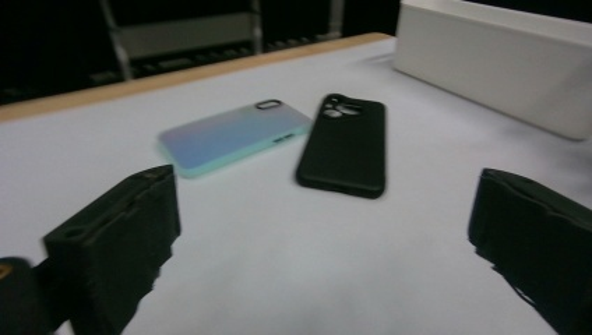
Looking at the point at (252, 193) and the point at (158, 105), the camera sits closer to the point at (252, 193).
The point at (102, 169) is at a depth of 27 cm.
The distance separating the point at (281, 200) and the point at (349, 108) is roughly 16 cm.
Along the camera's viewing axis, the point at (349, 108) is 35 cm out.
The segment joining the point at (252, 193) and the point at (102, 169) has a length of 14 cm.
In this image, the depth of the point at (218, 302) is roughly 18 cm.
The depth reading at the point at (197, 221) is 22 cm.
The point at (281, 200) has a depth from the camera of 24 cm.
